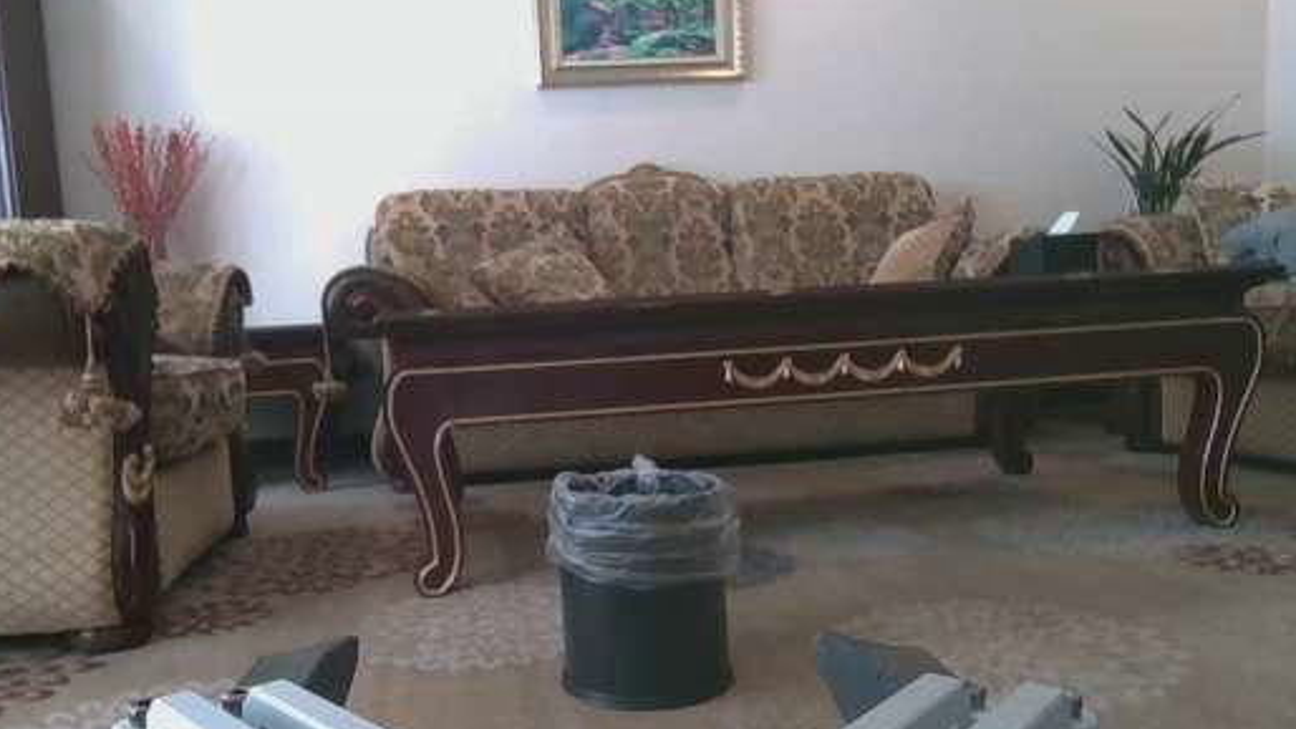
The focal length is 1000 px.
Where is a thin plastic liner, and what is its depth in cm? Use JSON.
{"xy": [644, 525], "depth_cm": 118.4}
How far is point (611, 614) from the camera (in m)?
1.215
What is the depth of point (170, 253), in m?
3.530
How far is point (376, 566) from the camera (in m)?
2.028
